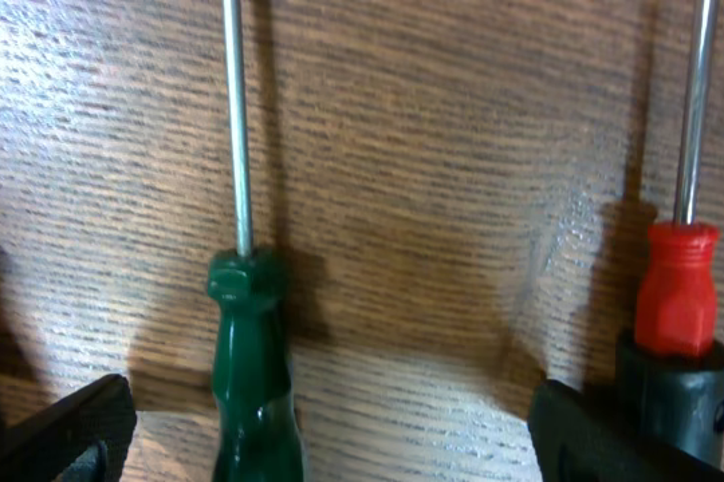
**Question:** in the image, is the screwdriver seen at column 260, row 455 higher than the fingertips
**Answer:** No.

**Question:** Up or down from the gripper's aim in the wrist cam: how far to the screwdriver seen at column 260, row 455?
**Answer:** 0.002m down.

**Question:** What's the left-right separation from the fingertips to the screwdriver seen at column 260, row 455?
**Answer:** 0.014m to the left.

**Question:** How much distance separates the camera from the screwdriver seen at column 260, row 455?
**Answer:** Around 0.084m.

